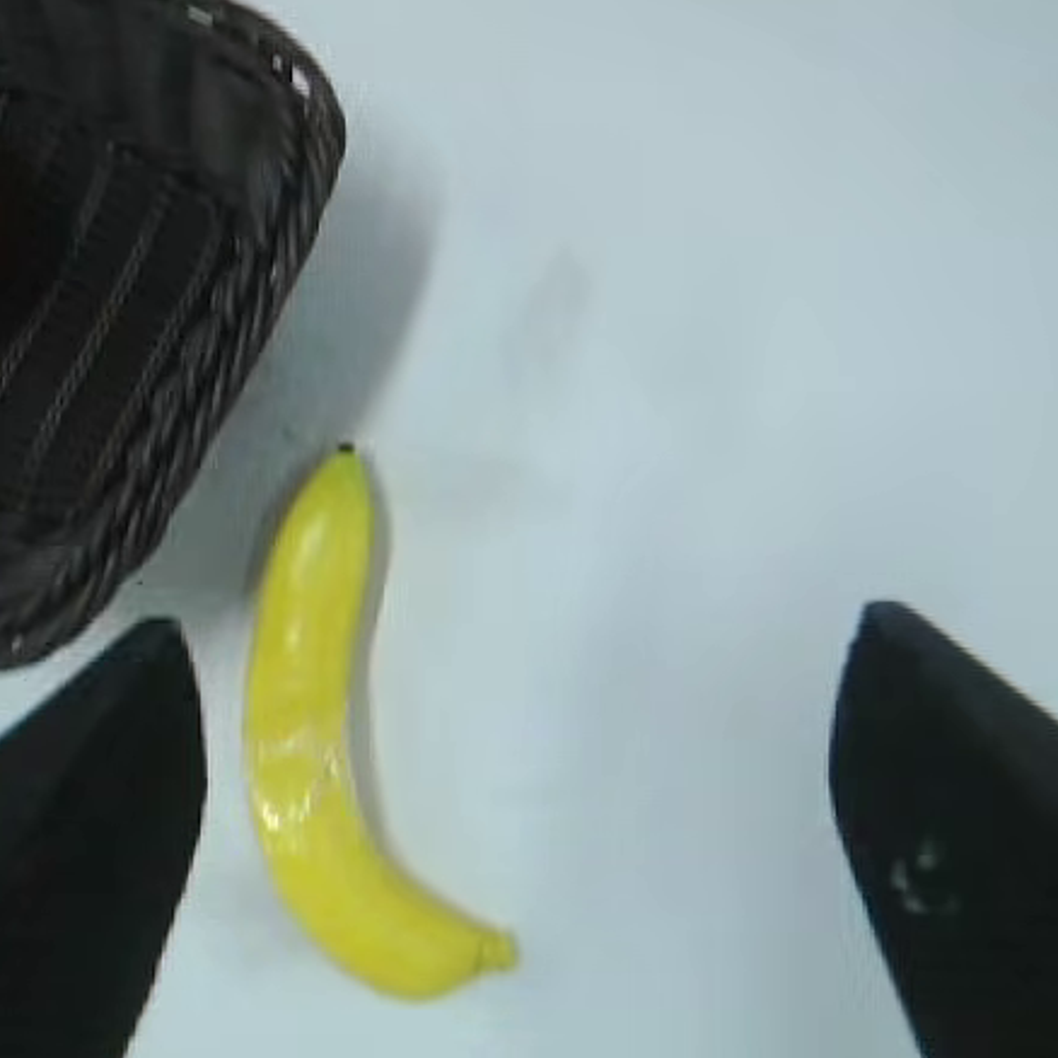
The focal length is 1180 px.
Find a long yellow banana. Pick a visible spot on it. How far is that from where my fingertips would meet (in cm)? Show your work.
Where the fingertips would meet: pixel (522, 712), depth ~ 12.1 cm
Long yellow banana: pixel (317, 737), depth ~ 37.2 cm
Ahead = object depth - fingertip depth = 37.2 - 12.1 = 25.1 cm
Right of the fingertips ~ -6.7 cm
Down from the fingertips ~ 6.1 cm
Straight-line distance = sqrt(ahead**2 + right**2 + down**2) = sqrt(25.1**2 + (-6.7)**2 + 6.1**2) = 26.7 cm
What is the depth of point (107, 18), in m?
0.342
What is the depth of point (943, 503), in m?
0.418
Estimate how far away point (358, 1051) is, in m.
0.397
